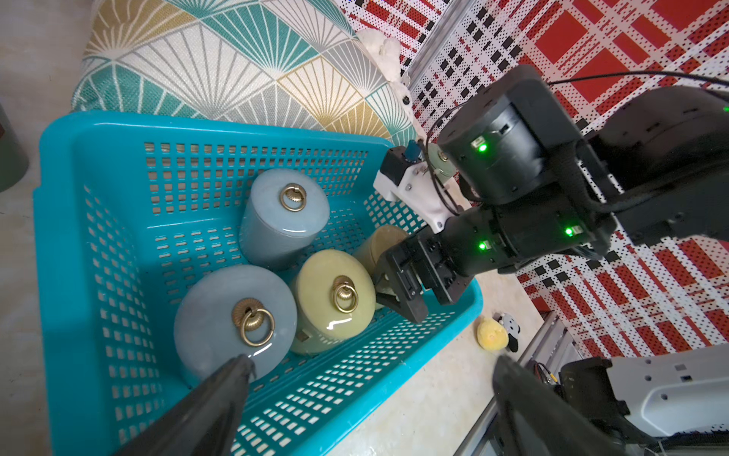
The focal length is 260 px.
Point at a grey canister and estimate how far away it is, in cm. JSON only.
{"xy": [287, 208], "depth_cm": 24.1}
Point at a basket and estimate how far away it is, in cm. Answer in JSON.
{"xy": [142, 193], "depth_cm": 23.3}
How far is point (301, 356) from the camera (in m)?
0.272
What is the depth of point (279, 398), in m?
0.233
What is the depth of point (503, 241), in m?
0.200
